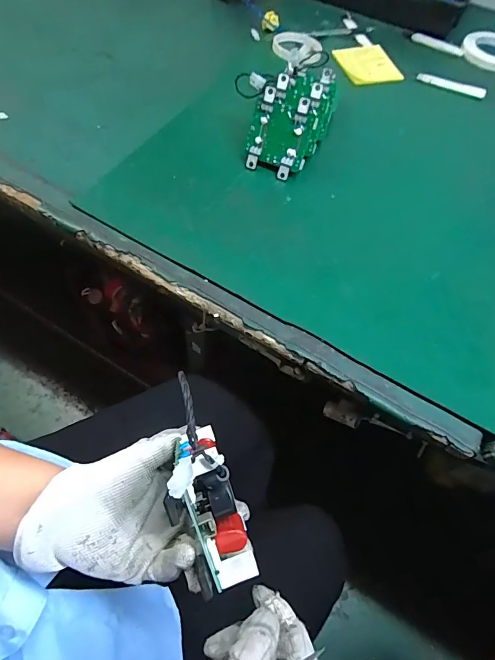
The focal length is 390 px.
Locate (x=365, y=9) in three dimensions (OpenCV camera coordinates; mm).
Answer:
(247, -673, 851)

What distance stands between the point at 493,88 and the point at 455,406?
0.66 metres

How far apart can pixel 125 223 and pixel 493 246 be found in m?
0.49

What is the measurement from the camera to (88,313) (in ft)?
3.51

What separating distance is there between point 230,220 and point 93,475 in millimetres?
373

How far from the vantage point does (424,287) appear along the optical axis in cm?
49.0

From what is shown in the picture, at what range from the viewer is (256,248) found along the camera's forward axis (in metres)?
0.51

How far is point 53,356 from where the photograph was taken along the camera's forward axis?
111.8 cm

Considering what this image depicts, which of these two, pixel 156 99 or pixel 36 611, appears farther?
pixel 156 99

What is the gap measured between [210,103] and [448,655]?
1.24 meters

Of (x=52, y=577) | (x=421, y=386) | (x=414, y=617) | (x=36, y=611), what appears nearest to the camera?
(x=36, y=611)

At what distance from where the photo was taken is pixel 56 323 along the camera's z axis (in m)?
1.10

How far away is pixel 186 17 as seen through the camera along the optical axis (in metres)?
0.77

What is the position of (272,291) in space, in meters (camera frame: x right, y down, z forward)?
(0.030, -0.046, 0.474)

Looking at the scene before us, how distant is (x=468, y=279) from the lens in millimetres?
505

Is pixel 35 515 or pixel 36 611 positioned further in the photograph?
pixel 36 611

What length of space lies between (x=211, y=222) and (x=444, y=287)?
309 mm

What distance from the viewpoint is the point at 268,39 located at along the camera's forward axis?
0.78m

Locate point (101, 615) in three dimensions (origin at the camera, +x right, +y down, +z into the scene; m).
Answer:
(-0.127, 0.248, 0.321)

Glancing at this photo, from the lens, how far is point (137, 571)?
0.854ft

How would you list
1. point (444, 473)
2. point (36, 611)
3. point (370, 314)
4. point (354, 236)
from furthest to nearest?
point (444, 473)
point (354, 236)
point (370, 314)
point (36, 611)

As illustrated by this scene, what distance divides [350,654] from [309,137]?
1099 mm

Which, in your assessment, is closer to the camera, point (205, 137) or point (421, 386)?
point (421, 386)
